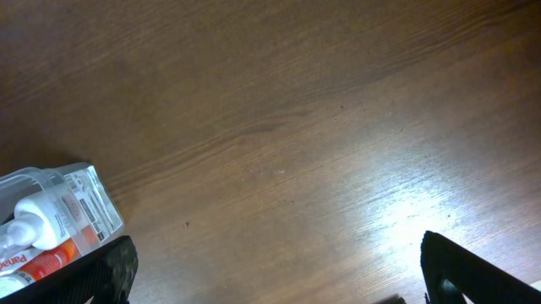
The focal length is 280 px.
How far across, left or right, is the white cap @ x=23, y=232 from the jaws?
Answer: left by 245 millimeters
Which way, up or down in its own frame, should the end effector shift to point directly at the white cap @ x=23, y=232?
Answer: down
